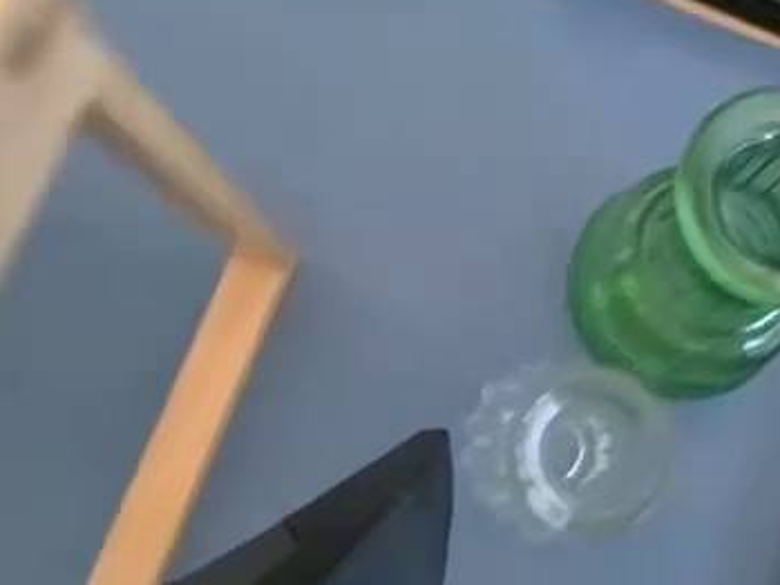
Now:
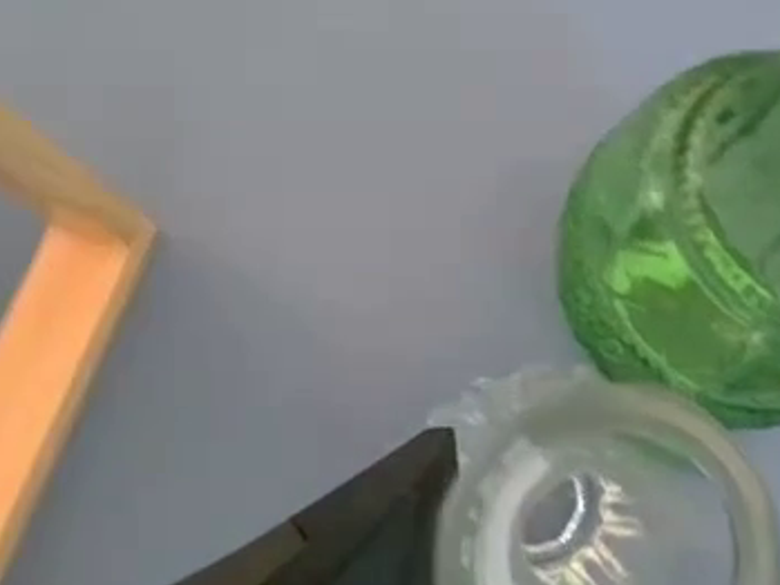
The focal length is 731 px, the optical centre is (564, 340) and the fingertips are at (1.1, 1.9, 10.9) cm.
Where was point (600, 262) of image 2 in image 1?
[593, 291]
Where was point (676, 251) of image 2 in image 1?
[638, 288]
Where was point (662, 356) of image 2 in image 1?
[629, 351]
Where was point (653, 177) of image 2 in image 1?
[619, 240]
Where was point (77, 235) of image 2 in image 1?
[249, 262]
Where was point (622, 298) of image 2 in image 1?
[606, 314]
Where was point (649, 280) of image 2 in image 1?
[623, 304]
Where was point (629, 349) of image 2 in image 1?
[610, 346]
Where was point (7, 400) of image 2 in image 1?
[206, 375]
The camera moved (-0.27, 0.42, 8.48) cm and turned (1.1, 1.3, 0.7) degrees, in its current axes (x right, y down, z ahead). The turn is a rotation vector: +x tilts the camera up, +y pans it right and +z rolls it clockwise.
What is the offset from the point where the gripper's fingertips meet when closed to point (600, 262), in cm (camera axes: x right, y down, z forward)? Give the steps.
Same point in image 1: (593, 291)
Lens distortion: small
Corrected for the turn = (593, 291) rotated by (-1.1, -1.3, -0.7) degrees = (576, 305)
Shift in y = 305 − 262 = 43 px
Pixels from centre = 305 − 340 = -35 px
Depth = (focal length × move down − pixels from centre × move ahead) / shift = (731 × 0.42 − (-35) × 8.48) / 43 = (307.02 − (-296.8)) / 43 = 603.82 / 43 = 14.0 cm
Right of the camera = (x − centre x) × depth / focal length = (600 − 564) × 14.0 / 731 = 0.7 cm
Down from the camera = (y − centre y) × depth / focal length = (262 − 340) × 14.0 / 731 = -1.5 cm
From the fingertips = (right, down, depth) − fingertips = (0.7, -1.5, 14.0) − (1.1, 1.9, 10.9) = (-0.4, -3.4, 3.1) cm
Is that point where the fingertips would close? no
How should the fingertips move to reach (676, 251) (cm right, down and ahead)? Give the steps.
Same point in image 1: (638, 288)
Lens distortion: small
Corrected for the turn = (638, 288) rotated by (-1.1, -1.3, -0.7) degrees = (621, 301)
Shift in x = 621 − 676 = -55 px
Pixels from centre = 621 − 564 = 57 px
Depth = (focal length × move right − pixels from centre × move ahead) / shift = (731 × (-0.27) − 57 × 8.48) / (-55) = (-197.37 − 483.36) / (-55) = -680.73 / (-55) = 12.4 cm
Right of the camera = (x − centre x) × depth / focal length = (676 − 564) × 12.4 / 731 = 1.9 cm
Down from the camera = (y − centre y) × depth / focal length = (251 − 340) × 12.4 / 731 = -1.5 cm
From the fingertips = (right, down, depth) − fingertips = (1.9, -1.5, 12.4) − (1.1, 1.9, 10.9) = (0.8, -3.4, 1.5) cm
Is that point where the fingertips would close? no
